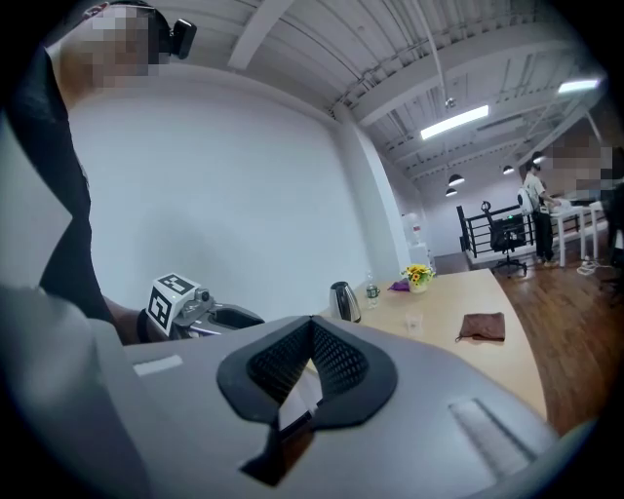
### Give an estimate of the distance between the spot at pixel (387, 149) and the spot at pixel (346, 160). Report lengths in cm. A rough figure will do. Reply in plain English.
Measured point to point, the spot at pixel (387, 149) and the spot at pixel (346, 160) are 219 centimeters apart.

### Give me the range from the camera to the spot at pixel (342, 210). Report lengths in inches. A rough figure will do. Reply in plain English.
In this image, the depth of the spot at pixel (342, 210) is roughly 52 inches.

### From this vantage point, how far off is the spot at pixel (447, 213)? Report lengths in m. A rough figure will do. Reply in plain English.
Looking through the camera, the spot at pixel (447, 213) is about 4.18 meters away.

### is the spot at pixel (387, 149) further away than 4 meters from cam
no

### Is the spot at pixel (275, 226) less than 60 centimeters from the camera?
no

